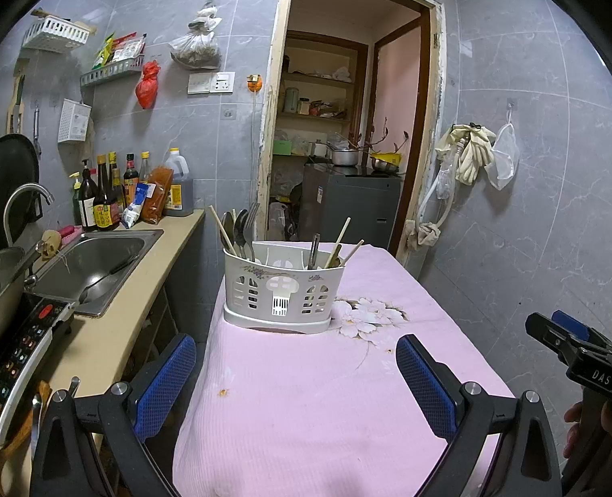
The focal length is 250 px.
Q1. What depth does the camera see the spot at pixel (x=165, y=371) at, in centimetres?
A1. 7.4cm.

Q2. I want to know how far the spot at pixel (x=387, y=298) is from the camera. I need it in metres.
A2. 0.532m.

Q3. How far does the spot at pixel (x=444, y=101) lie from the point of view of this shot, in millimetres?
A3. 861mm.

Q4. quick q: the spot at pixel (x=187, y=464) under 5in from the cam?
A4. Nope.

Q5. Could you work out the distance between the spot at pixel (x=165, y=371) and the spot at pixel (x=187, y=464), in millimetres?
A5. 220mm.

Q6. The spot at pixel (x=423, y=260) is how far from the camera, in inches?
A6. 47.3in.

